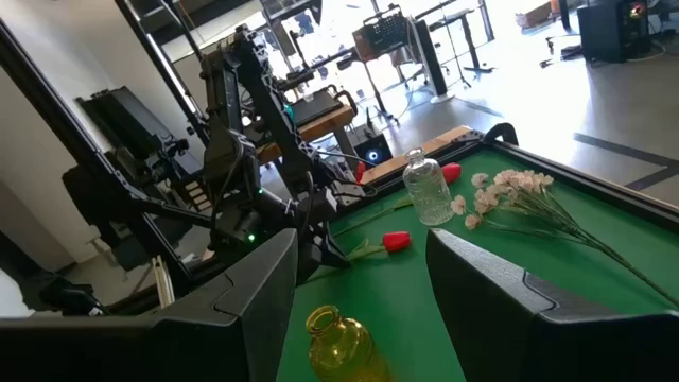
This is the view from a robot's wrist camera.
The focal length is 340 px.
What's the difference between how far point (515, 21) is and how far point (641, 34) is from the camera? 1.80 m
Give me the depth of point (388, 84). 4.38 m
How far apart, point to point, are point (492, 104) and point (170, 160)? 2.82 m
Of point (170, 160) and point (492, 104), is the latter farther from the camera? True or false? true
